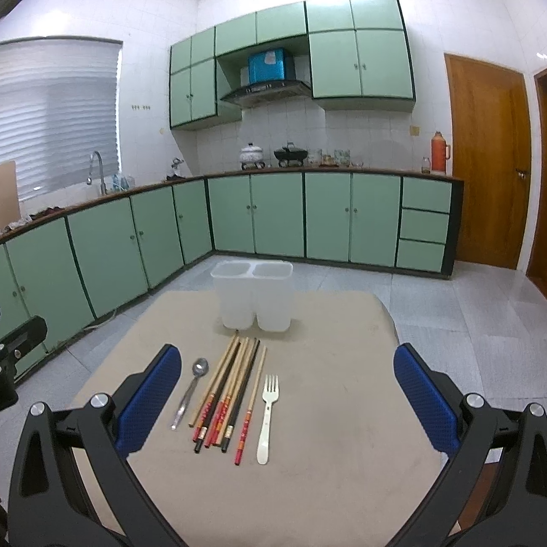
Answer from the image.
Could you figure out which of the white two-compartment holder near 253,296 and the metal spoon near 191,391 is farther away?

The white two-compartment holder

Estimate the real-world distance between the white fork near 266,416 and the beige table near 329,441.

Approximately 4 in

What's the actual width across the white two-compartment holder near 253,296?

Approximately 6 in

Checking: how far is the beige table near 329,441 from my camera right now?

Approximately 11 in

